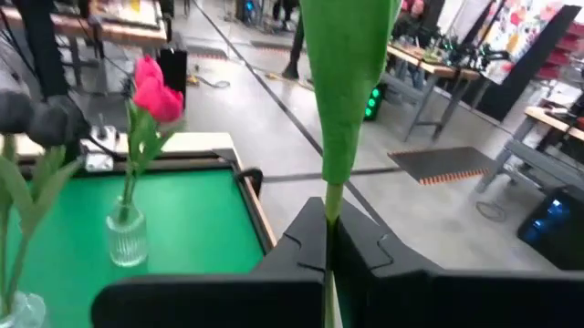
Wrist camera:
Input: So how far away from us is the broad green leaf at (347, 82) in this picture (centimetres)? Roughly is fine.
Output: Approximately 7 centimetres.
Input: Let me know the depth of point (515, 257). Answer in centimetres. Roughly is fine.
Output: Point (515, 257) sits about 207 centimetres away.
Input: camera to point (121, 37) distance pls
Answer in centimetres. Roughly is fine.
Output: Depth: 164 centimetres.
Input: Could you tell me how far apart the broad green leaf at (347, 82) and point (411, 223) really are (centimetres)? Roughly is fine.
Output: Approximately 230 centimetres.
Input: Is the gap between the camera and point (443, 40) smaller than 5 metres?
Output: Yes
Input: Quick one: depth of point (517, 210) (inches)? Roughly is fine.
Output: Approximately 103 inches.
